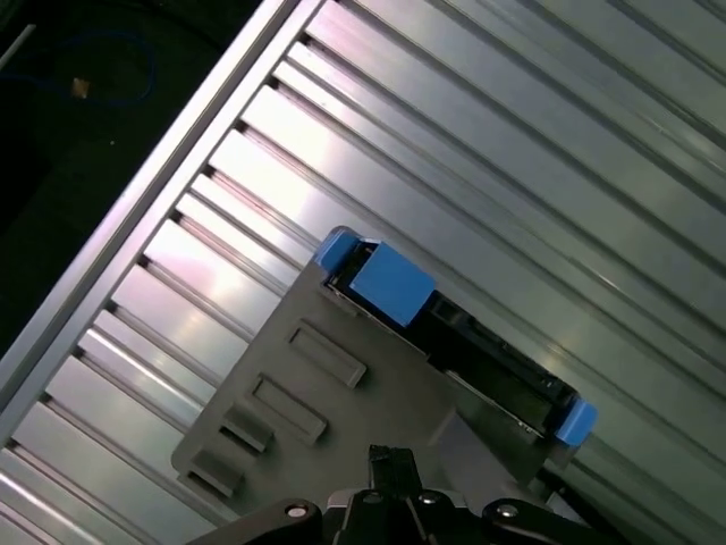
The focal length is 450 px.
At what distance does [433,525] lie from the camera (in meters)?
0.100

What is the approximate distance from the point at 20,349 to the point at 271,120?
0.791 ft

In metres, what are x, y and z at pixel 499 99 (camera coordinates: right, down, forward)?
(0.100, -0.131, 0.327)

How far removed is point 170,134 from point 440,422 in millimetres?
281

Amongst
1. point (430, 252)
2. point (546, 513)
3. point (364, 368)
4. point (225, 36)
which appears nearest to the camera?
point (546, 513)

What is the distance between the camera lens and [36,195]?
3.682 ft

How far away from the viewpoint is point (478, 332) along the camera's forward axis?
16.9 cm

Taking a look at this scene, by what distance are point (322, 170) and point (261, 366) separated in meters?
0.145

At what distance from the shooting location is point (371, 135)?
0.326m

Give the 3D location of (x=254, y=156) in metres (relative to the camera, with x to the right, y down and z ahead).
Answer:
(-0.079, -0.088, 0.323)

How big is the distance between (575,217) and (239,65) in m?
0.268

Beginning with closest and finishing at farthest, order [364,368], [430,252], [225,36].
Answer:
[364,368]
[430,252]
[225,36]

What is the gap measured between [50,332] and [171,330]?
87 millimetres

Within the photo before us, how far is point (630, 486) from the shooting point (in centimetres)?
32.4

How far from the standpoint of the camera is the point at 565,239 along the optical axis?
327 millimetres

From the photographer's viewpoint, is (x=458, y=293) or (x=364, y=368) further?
(x=458, y=293)

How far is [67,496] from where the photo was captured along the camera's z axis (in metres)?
0.313

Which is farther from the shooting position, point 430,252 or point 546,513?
point 430,252

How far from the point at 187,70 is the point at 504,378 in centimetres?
122.1

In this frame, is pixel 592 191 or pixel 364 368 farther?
pixel 592 191

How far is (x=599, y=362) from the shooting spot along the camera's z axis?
32.5 centimetres

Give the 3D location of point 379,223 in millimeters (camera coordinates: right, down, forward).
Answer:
(11, -40, 324)

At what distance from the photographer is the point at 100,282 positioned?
31.7cm
